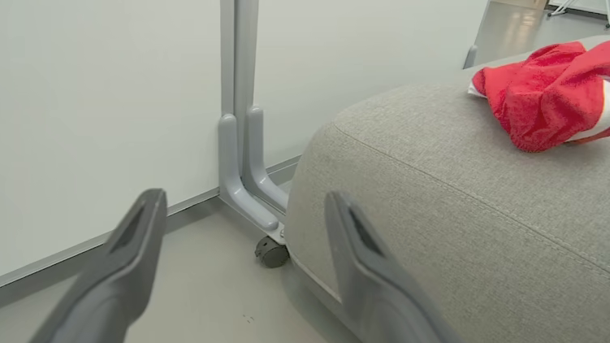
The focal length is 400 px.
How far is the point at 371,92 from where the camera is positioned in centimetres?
107.5

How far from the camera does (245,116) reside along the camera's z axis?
2.547 feet

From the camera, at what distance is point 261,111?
31.14 inches

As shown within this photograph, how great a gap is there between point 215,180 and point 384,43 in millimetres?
546

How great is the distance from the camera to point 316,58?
864 millimetres

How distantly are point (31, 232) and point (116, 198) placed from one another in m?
0.142

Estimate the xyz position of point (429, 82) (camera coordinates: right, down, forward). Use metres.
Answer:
(0.181, -0.132, 0.632)

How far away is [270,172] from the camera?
91.0 centimetres

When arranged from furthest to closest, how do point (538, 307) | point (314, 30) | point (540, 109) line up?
point (314, 30) → point (540, 109) → point (538, 307)

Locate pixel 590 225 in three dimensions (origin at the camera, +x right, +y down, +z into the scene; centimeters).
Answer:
(24.2, 4.7, 37.7)

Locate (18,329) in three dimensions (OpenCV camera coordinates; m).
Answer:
(-0.441, 0.247, 0.538)

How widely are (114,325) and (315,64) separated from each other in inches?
33.18

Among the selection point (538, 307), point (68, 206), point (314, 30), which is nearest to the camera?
point (538, 307)

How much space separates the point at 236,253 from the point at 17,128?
436 mm

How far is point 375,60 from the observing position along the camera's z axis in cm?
102.8

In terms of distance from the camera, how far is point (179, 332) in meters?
0.590

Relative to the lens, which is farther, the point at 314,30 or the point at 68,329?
the point at 314,30

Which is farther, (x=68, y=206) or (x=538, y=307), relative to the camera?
(x=68, y=206)

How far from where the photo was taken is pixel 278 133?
0.876 m

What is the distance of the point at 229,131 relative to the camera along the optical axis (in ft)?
2.451

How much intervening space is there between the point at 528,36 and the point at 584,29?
58.5 cm

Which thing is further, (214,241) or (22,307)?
(214,241)

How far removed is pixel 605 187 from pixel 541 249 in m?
0.095
